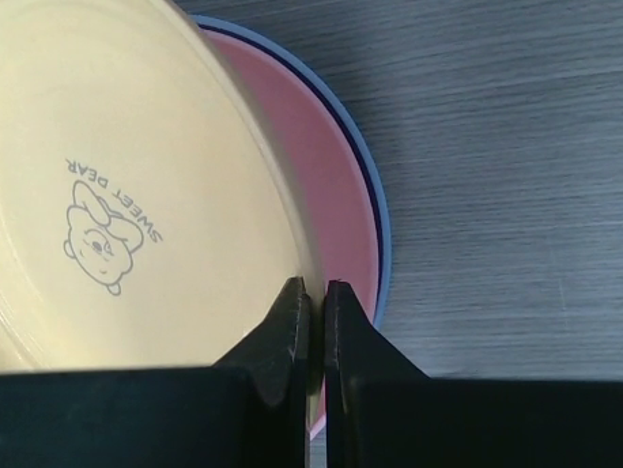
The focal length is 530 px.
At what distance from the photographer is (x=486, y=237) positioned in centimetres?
23.6

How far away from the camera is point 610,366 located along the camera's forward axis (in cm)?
23.0

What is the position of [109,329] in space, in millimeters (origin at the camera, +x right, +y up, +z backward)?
(-78, -37, -210)

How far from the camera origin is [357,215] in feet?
0.646

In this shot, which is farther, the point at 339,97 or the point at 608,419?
the point at 339,97

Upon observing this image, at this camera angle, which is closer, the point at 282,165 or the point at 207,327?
the point at 282,165

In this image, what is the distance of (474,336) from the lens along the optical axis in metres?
0.244

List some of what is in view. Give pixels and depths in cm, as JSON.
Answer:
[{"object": "yellow plate", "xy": [83, 162], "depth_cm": 18.4}, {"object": "pink plate", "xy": [336, 208], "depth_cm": 20.0}]

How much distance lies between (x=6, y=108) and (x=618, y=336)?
259 millimetres

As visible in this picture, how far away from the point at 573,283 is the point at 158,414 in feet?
0.759

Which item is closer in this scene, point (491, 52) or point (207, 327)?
point (207, 327)

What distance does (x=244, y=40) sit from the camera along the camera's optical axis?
0.209 metres

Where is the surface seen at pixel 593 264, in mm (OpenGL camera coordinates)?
(123, -13, -226)

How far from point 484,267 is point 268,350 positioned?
0.169 meters

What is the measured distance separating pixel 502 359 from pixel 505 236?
57mm

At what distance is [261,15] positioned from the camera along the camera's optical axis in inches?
9.83

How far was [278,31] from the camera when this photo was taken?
0.816 feet

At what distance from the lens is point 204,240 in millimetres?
173
